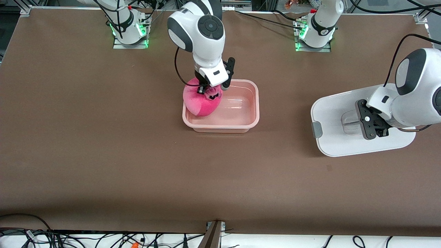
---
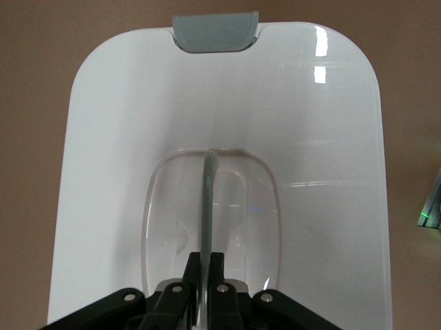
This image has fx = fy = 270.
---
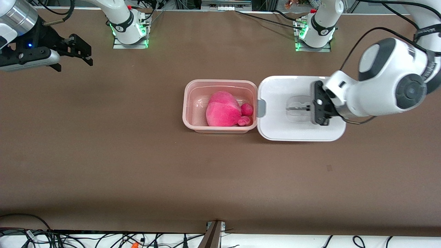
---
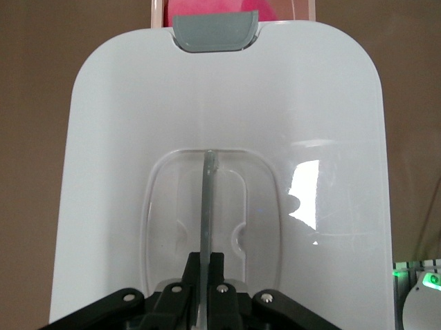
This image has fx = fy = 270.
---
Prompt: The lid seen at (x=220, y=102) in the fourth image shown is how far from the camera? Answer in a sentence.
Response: It's about 18.7 centimetres away.

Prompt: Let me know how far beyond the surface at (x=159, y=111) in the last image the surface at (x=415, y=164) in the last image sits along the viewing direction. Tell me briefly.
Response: Close to 35.7 centimetres.

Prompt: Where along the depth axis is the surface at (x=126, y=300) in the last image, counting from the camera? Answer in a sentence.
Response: I'd say 10.6 centimetres.

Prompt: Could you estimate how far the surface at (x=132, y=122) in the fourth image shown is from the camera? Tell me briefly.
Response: Depth: 19.1 centimetres.

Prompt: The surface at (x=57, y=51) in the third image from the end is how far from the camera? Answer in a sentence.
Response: I'd estimate 31.6 centimetres.

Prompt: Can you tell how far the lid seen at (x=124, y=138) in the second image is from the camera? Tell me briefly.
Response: Looks like 18.5 centimetres.

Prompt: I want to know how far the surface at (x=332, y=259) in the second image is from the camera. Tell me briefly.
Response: Close to 16.7 centimetres.

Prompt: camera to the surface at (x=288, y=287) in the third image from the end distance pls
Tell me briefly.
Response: 17.0 centimetres, roughly.

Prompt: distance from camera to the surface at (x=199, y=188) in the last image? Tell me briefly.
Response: 18.5 centimetres, roughly.

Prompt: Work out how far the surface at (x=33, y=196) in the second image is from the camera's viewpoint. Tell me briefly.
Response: Approximately 35.7 centimetres.

